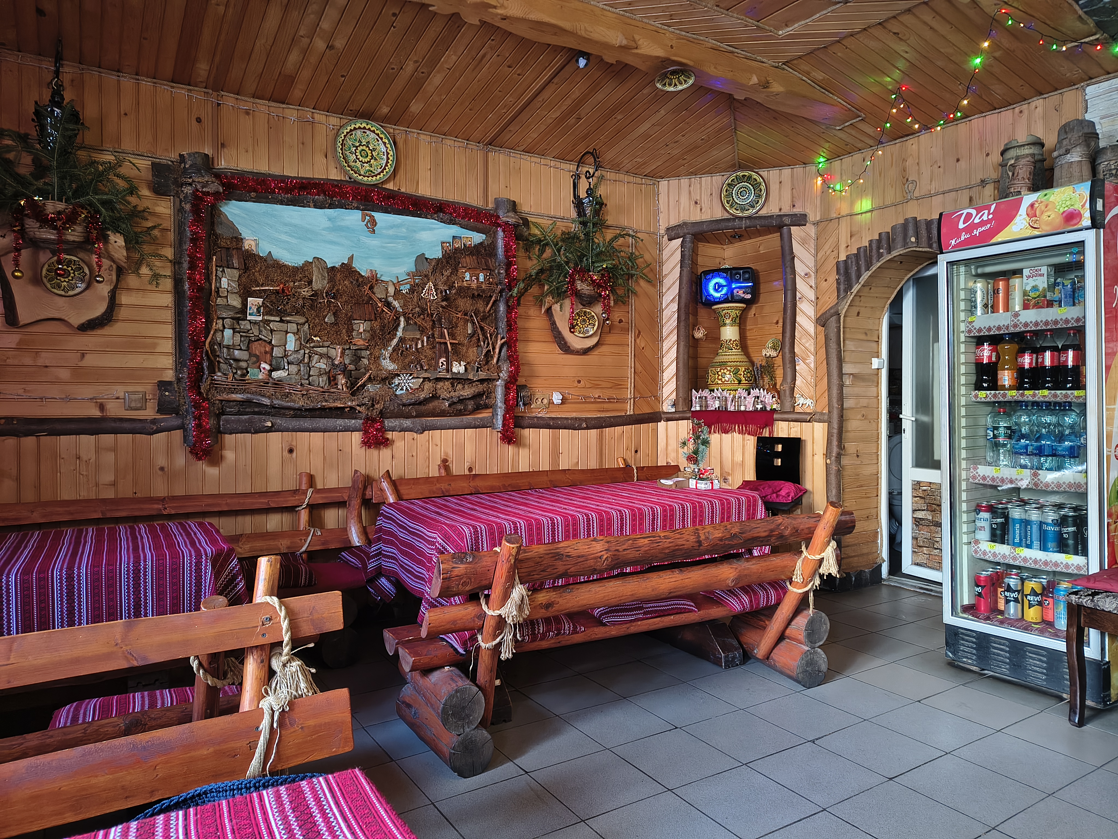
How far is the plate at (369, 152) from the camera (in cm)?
386.3
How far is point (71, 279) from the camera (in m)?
3.143
